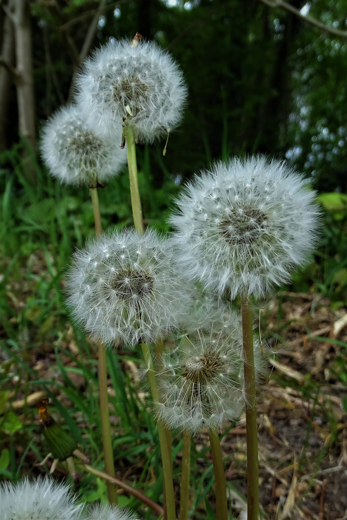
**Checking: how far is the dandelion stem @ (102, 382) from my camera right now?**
The camera is 28.4 cm from the dandelion stem @ (102, 382).

